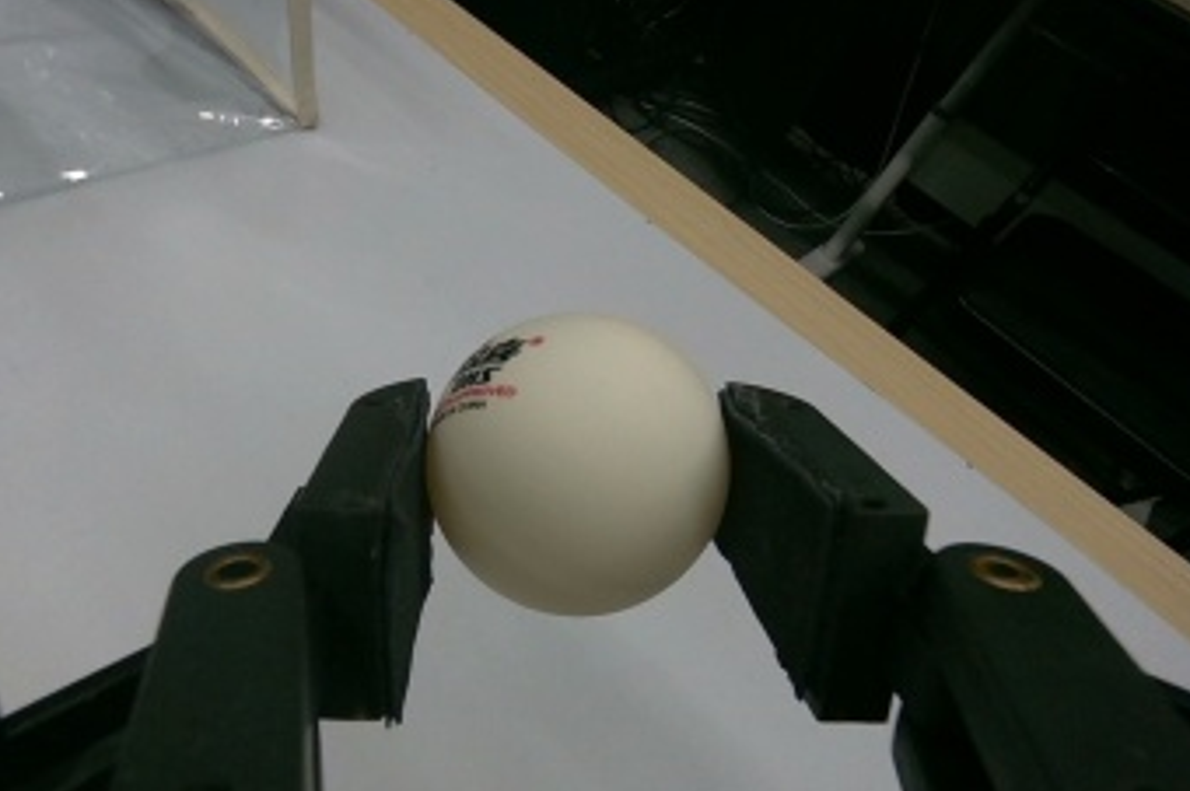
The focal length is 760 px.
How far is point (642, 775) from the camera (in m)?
0.228
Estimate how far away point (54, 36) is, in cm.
36.7
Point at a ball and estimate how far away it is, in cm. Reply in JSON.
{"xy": [579, 463], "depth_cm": 8.5}
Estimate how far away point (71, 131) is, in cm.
32.9
